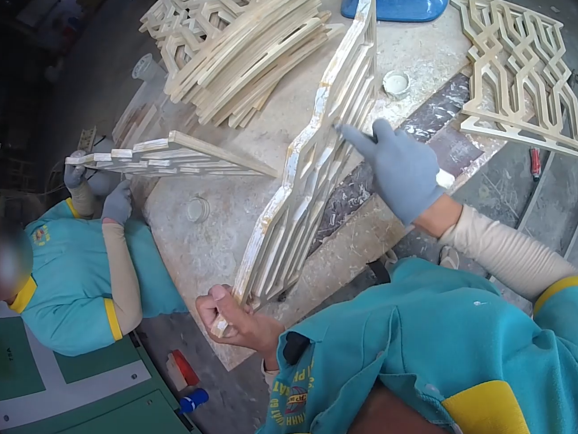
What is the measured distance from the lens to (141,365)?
1.593 m

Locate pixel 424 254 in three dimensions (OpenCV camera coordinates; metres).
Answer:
(0.666, 0.188, 1.226)

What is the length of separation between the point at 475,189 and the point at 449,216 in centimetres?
115.7

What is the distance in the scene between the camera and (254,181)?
661mm

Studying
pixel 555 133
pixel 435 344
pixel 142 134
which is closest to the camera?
pixel 435 344

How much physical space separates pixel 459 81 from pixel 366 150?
395 millimetres

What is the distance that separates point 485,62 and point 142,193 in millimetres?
1026

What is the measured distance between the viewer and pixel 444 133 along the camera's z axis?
0.478 meters

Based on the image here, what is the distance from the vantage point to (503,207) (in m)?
1.058

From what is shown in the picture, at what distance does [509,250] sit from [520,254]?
1.7 centimetres

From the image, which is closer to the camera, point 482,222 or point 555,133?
point 482,222

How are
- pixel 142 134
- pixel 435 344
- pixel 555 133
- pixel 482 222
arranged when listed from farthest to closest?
pixel 142 134 → pixel 555 133 → pixel 482 222 → pixel 435 344

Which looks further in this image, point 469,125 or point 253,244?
point 469,125

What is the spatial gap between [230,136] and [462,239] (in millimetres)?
610

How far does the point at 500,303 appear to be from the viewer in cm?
18.1

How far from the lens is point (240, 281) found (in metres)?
0.295

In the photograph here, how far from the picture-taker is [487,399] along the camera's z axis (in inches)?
4.03

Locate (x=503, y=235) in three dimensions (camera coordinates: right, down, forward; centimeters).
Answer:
(25.0, 2.1, 24.9)

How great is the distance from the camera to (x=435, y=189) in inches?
11.48

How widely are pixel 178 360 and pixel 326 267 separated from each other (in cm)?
177.8

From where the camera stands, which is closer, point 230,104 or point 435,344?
point 435,344

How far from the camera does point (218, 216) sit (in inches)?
27.35

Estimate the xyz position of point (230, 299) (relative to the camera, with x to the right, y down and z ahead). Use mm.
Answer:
(-65, 87, 283)
